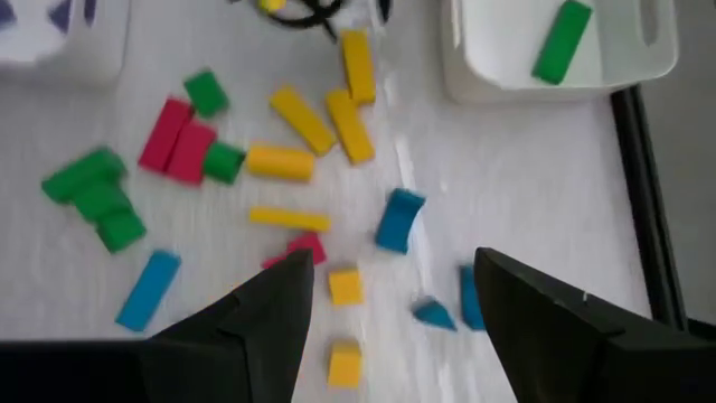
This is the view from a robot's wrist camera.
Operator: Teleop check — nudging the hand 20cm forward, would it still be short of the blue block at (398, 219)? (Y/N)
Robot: Y
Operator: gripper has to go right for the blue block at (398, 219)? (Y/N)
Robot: Y
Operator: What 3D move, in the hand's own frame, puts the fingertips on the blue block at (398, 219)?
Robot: right 3.1cm; down 9.1cm; forward 24.0cm
